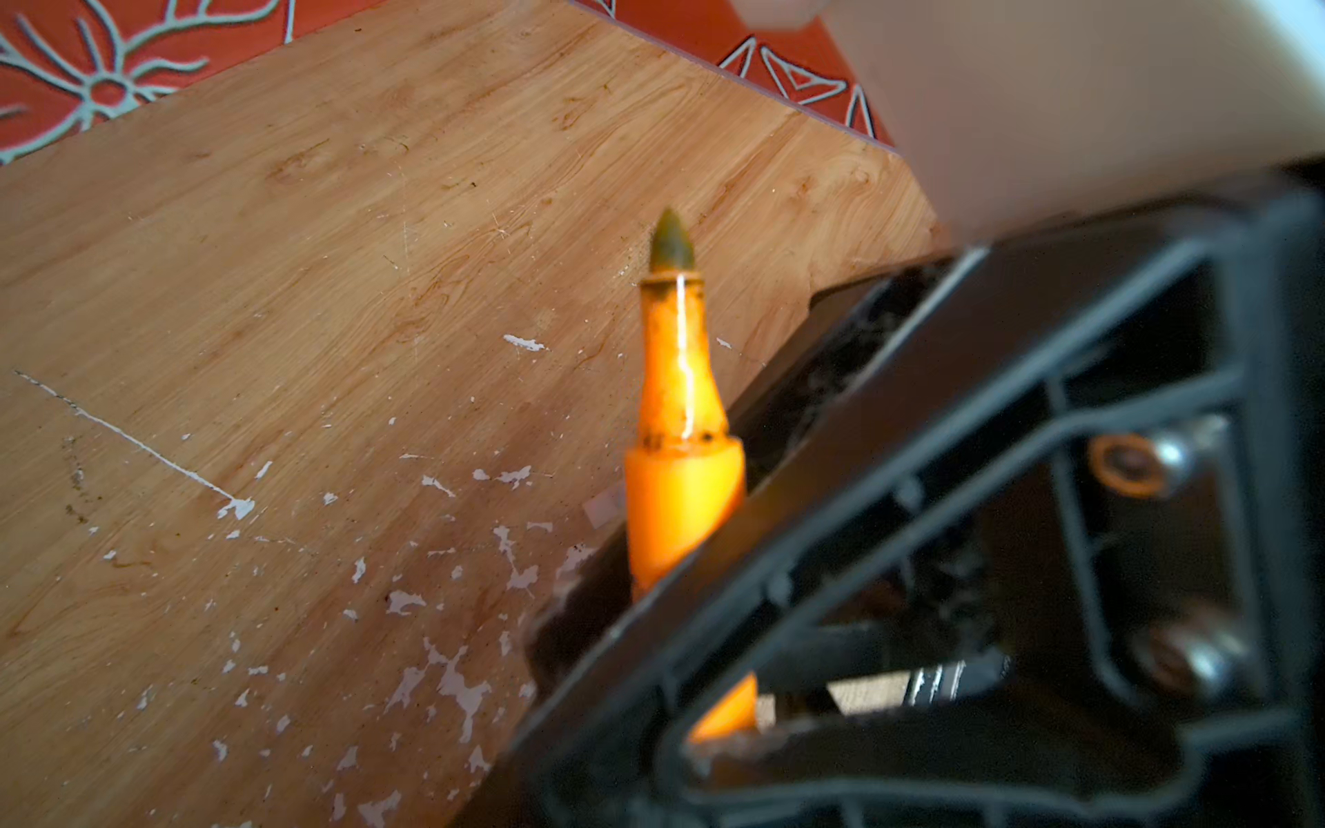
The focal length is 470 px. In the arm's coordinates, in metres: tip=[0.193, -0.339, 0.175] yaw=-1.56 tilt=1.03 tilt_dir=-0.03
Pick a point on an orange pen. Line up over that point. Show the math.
Orange pen: at (687, 429)
Where the gripper would land: (644, 692)
Error right in the picture ~ -0.002 m
Error up in the picture ~ 0.020 m
Picture right, in the arm's axes = (cos(yaw), sin(yaw)) = (cos(-1.56), sin(-1.56)) = (0.011, -1.000)
Picture up, in the arm's axes = (-sin(yaw), cos(yaw)) = (1.000, 0.011)
Move = error right * picture right + error up * picture up = -0.002 * (0.011, -1.000) + 0.020 * (1.000, 0.011) = (0.020, 0.002) m
Goal = tip + move = (0.193, -0.339) + (0.020, 0.002) = (0.213, -0.337) m
Length of the move = sqrt(0.020**2 + 0.002**2) = 0.02010 m
Lined up to begin with (within 0.02 m)? 0.02010 >= 0.02, so no
